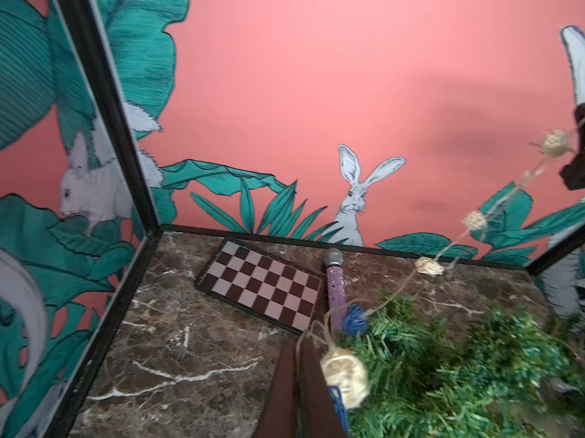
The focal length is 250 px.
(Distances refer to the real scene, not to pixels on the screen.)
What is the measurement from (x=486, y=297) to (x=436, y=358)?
60.2 centimetres

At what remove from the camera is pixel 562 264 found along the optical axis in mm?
745

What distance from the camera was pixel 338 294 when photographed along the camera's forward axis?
1.925ft

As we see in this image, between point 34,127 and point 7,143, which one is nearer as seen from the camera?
point 7,143

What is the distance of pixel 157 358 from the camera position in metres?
0.476

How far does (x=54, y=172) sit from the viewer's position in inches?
14.94

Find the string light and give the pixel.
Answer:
(429, 265)

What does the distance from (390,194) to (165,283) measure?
1.920ft

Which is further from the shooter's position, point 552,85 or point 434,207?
point 434,207

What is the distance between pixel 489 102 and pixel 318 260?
50.3cm

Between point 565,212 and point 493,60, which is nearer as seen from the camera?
point 493,60

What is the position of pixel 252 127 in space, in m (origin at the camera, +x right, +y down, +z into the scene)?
(-0.085, -0.181, 0.515)

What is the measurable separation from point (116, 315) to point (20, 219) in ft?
0.911

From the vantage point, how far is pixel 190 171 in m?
0.587

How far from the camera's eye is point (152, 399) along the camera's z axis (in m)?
0.437

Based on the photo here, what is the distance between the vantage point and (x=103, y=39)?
16.00 inches

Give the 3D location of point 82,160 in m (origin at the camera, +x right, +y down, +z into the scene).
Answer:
(-0.365, -0.096, 0.434)

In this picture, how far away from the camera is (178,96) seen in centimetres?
47.2
